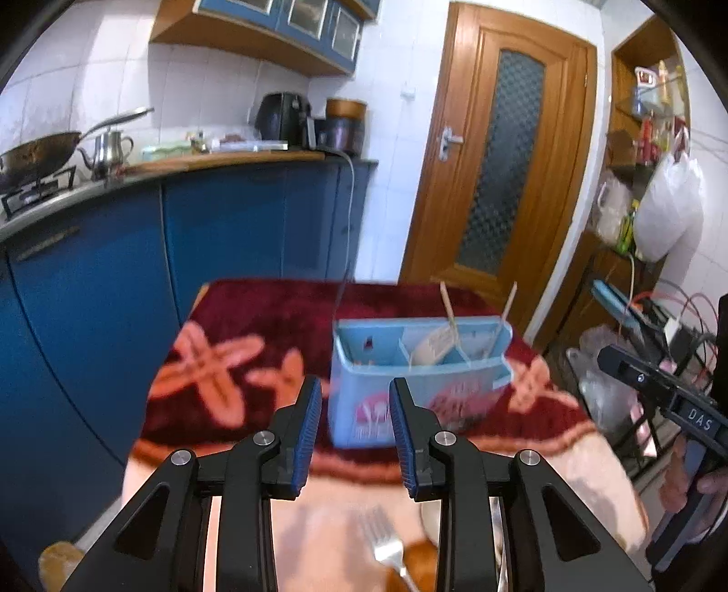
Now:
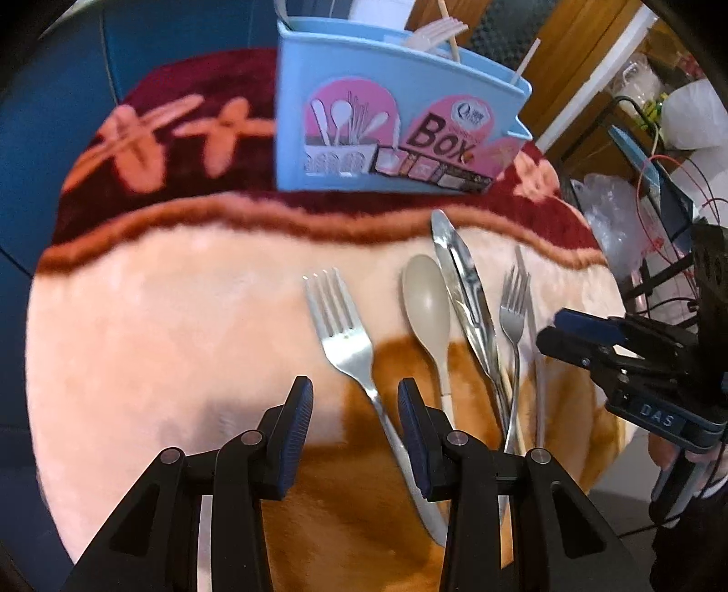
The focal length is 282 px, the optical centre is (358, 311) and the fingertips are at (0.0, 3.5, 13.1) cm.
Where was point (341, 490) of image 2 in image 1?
out of view
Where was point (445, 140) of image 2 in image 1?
[448, 407]
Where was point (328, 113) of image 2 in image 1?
[371, 409]
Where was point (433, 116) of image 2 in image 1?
[439, 396]
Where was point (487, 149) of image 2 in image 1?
[479, 400]
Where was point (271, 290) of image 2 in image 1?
[335, 518]
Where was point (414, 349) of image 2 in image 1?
[429, 545]
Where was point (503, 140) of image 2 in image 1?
[490, 391]
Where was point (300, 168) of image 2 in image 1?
[351, 435]
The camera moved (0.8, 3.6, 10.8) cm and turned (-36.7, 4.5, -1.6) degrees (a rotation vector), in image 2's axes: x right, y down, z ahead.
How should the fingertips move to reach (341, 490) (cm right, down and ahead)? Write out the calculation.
Same point in image 1: out of view, so can't triangulate
Estimated depth: about 11.8 cm
Right of the camera: about -0.8 cm
Down from the camera: about 8.8 cm
Offset = (right, down, depth) - fingertips = (-0.8, 8.8, 11.8) - (0.0, 3.5, 13.1) = (-0.8, 5.3, -1.3) cm
Would the fingertips close on that exact spot? no
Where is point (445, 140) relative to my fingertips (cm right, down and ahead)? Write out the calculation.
Same point in image 1: (448, 407)
Lens distortion: too large to triangulate
Estimated depth: about 15.0 cm
Right of the camera: about 5.6 cm
Down from the camera: about -10.9 cm
Offset = (right, down, depth) - fingertips = (5.6, -10.9, 15.0) - (0.0, 3.5, 13.1) = (5.6, -14.4, 1.9) cm
Would the fingertips close on that exact spot? no
